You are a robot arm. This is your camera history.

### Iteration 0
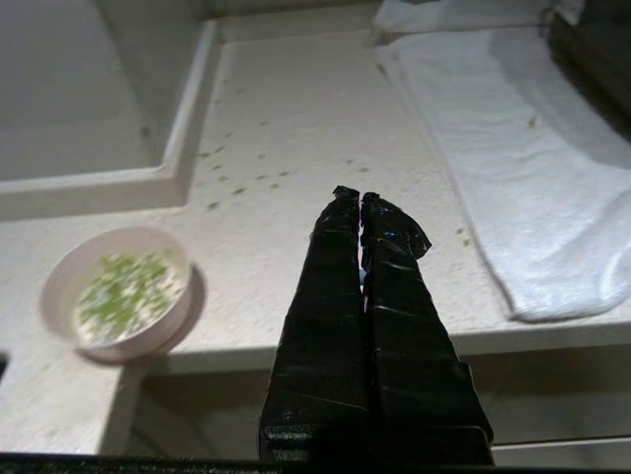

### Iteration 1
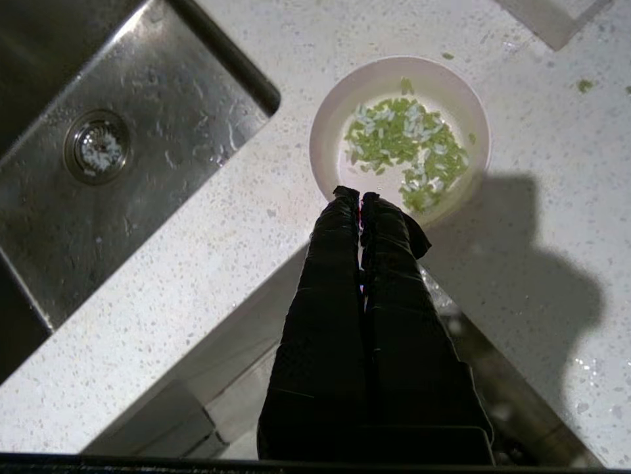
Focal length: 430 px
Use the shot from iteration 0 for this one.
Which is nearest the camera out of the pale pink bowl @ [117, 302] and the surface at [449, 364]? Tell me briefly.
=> Looks like the surface at [449, 364].
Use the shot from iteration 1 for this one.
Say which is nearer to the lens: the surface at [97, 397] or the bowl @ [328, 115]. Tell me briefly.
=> Going with the bowl @ [328, 115].

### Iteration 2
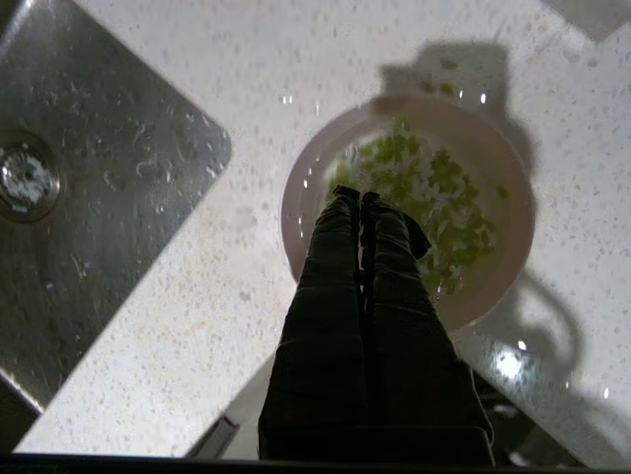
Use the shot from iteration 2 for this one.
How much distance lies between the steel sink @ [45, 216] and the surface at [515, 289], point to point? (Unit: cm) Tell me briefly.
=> Best guess: 55.1 cm.

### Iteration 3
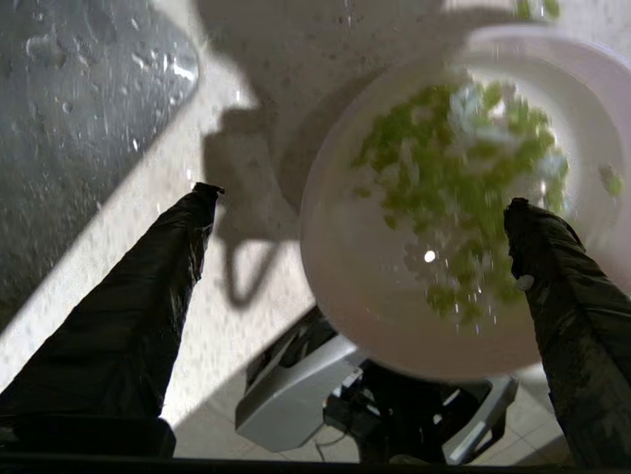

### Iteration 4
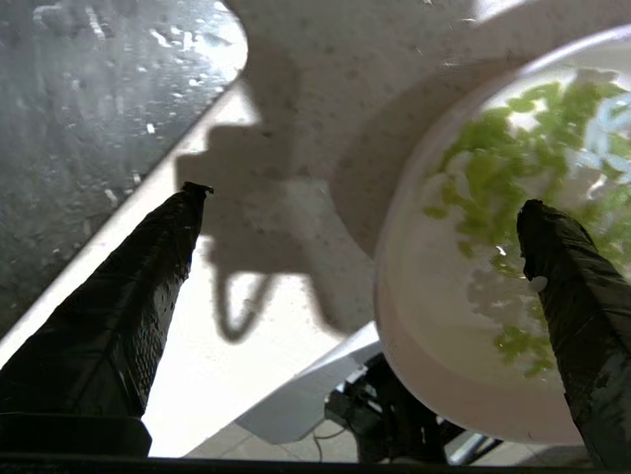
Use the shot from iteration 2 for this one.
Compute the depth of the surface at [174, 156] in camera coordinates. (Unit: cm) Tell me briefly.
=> Somewhere near 49.9 cm.
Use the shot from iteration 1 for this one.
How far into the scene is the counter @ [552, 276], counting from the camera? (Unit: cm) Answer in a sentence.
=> The depth is 30.0 cm.
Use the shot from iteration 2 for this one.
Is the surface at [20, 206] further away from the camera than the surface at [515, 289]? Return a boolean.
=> True
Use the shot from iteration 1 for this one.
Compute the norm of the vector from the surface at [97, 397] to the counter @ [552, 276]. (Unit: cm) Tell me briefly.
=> Around 38.8 cm.
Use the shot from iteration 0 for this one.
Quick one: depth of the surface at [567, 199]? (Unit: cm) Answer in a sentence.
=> It's about 41.9 cm away.
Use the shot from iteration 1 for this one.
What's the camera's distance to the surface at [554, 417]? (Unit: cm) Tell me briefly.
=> 30.5 cm.
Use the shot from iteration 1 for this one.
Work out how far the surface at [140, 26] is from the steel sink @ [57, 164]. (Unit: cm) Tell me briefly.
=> Estimated: 24.9 cm.
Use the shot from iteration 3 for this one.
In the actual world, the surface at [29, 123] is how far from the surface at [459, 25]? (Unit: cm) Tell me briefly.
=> Roughly 39.1 cm.
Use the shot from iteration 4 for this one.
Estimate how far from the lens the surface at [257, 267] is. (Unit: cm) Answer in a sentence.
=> The camera is 16.4 cm from the surface at [257, 267].
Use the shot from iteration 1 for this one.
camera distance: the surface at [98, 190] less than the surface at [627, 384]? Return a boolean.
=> False
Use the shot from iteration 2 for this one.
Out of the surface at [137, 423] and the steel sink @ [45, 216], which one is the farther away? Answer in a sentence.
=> The steel sink @ [45, 216] is deeper.
